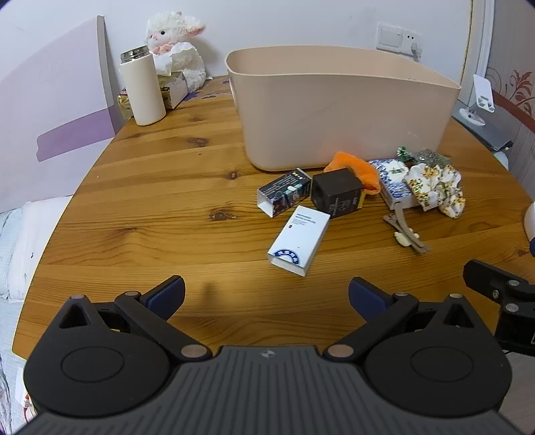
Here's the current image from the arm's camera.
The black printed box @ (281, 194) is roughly 31 mm across.
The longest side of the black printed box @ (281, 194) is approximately 59 mm.
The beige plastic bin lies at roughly 212 mm from the camera.
